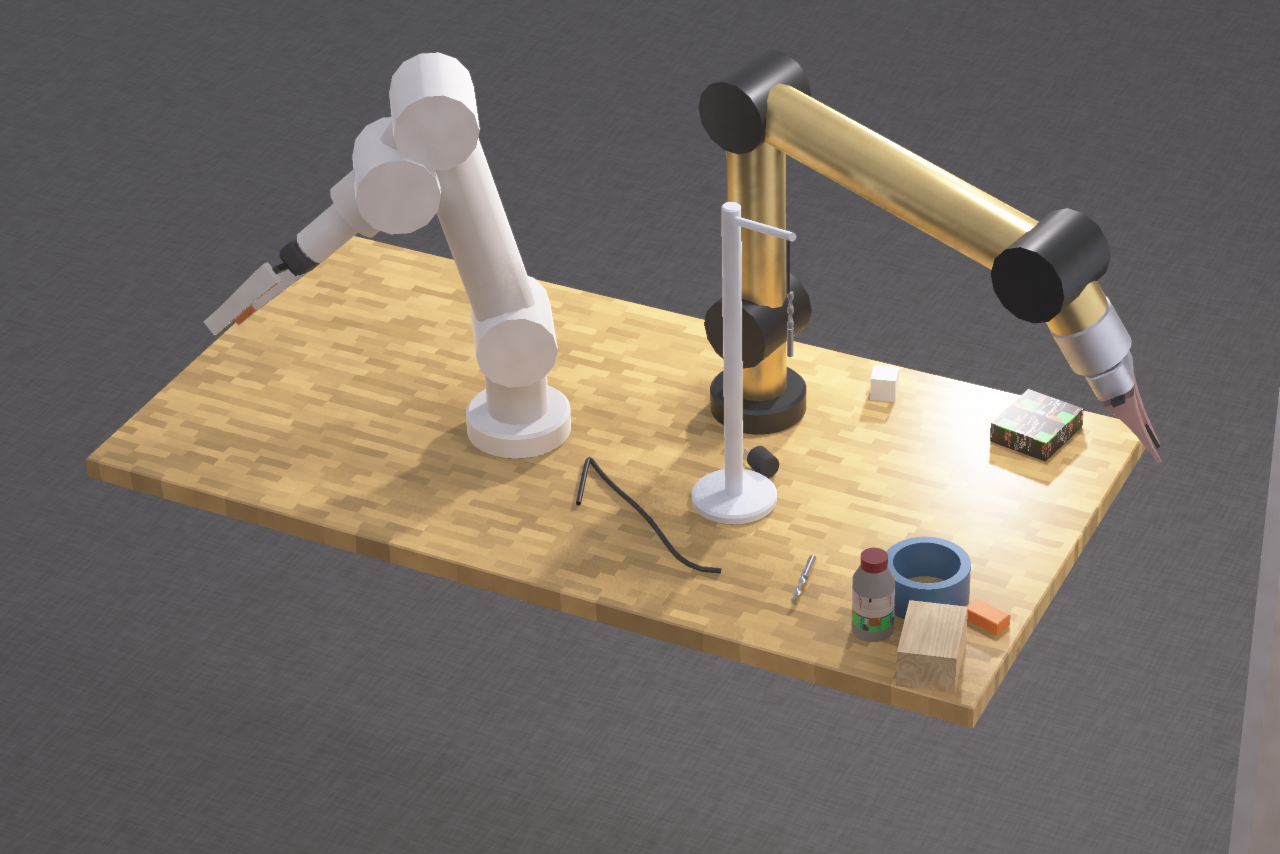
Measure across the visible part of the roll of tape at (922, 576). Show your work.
Physical span ≈ 8.6 cm
Edge pixels: (895, 580), (970, 570)
Span in pixels = √((970 - 895)² + (580 - 570)²) = 76 px
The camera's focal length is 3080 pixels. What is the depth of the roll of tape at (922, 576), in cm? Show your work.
Distance from the camera = focal length · physical span / span in pixels = 3080 · 8.6 / 76 = 348.5 cm
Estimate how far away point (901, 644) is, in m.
3.332
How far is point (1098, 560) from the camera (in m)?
4.973
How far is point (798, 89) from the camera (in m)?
3.549
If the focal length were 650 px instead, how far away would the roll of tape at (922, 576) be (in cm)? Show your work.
Distance from the camera = focal length · physical span / span in pixels = 650 · 8.6 / 76 = 73.6 cm
